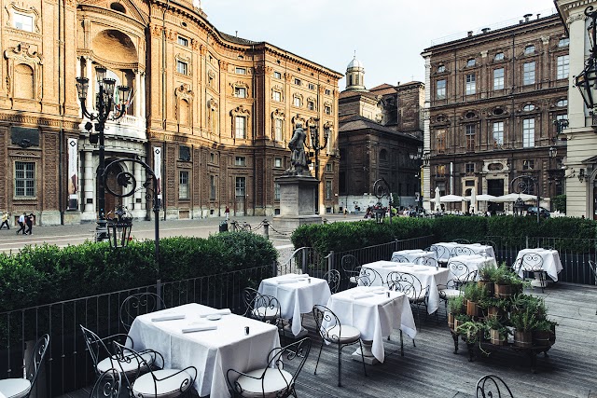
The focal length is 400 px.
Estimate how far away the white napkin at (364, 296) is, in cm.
665.6
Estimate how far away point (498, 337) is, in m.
6.059
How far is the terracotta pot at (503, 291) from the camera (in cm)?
643.0
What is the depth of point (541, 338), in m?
6.000
